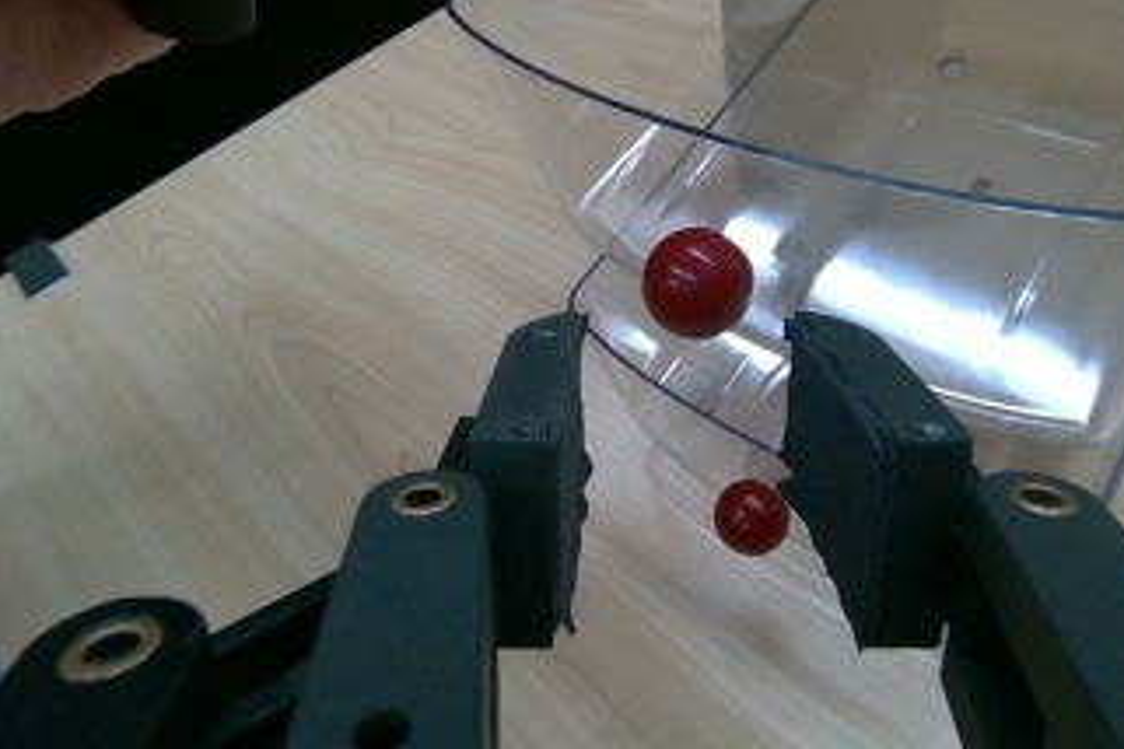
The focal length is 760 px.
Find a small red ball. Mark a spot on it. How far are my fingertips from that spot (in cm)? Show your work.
Where the fingertips would meet: at (685, 372), depth ≈ 11.2 cm
Small red ball: at (754, 512), depth ≈ 16.7 cm
Ahead = object depth - fingertip depth = 16.7 - 11.2 = 5.5 cm
Right of the fingertips ≈ 2.0 cm
Down from the fingertips ≈ 3.4 cm
Straight-line distance = √(ahead² + right² + down²) = √(5.5² + 2.0² + 3.4²) = 6.8 cm
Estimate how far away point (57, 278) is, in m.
0.364
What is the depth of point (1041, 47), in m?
0.307
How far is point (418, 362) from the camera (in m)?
0.284
